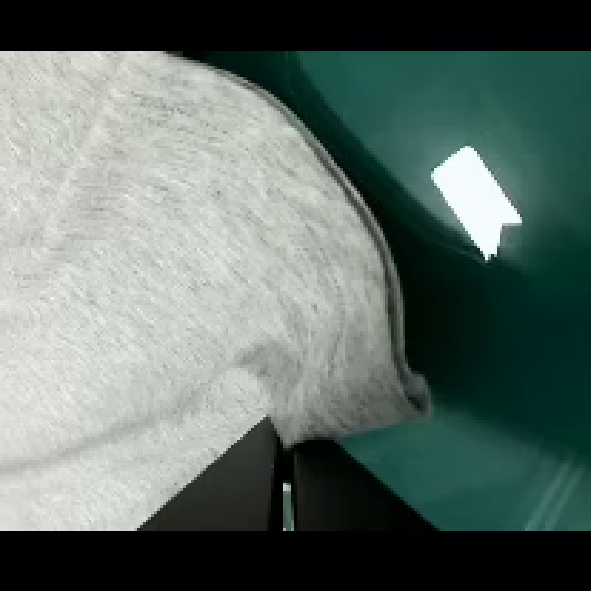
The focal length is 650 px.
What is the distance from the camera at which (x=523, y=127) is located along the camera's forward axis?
0.137 meters

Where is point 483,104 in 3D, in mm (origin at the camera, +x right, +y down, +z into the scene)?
(38, -39, 140)

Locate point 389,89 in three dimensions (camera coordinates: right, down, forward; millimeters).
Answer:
(21, -45, 149)

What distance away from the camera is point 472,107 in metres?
0.141

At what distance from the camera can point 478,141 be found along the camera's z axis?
0.468ft

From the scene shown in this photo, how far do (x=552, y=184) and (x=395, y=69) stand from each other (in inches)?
1.63

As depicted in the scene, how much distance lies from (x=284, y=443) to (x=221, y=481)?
2.8cm

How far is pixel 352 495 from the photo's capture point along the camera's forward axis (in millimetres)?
116

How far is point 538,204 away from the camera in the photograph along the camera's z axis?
0.460ft

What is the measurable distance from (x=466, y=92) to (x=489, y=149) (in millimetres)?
13

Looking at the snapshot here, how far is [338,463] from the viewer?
130mm

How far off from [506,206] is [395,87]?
0.036m

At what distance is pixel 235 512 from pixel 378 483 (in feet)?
0.094

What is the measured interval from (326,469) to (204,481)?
0.95 inches

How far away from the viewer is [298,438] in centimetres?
14.6

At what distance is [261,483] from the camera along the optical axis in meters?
0.121

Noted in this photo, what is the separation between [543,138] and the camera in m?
0.136

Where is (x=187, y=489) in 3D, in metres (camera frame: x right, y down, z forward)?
(-0.020, 0.035, 0.117)
